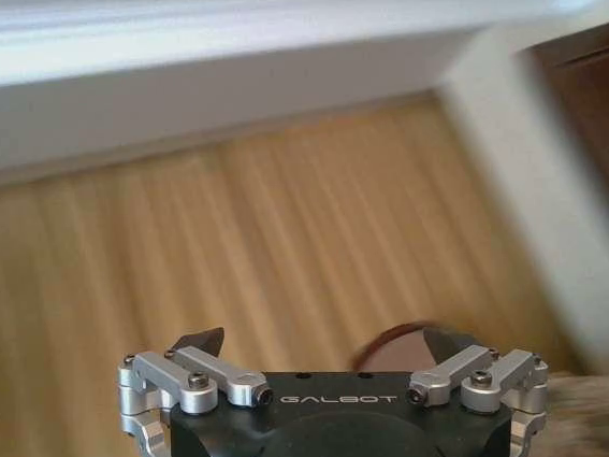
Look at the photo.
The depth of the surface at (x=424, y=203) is 1.838 m.
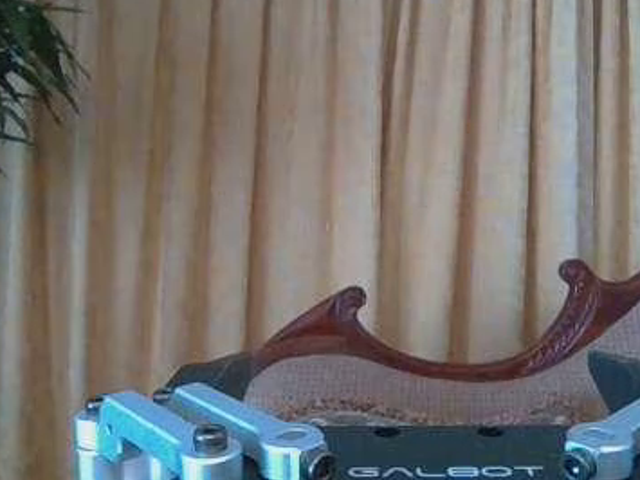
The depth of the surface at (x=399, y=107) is 2.272 m.
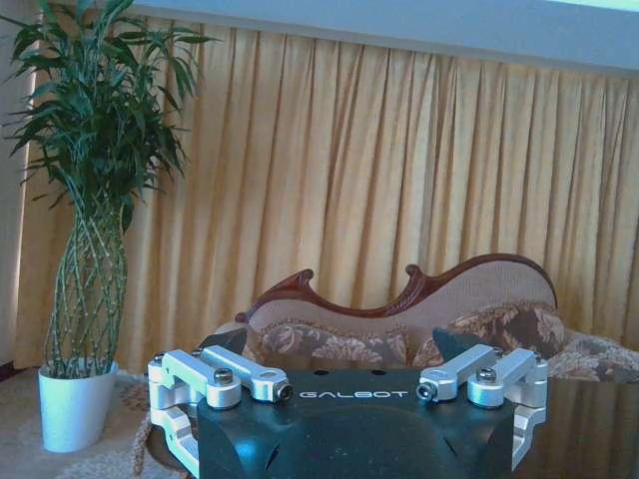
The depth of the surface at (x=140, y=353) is 2.532 m.
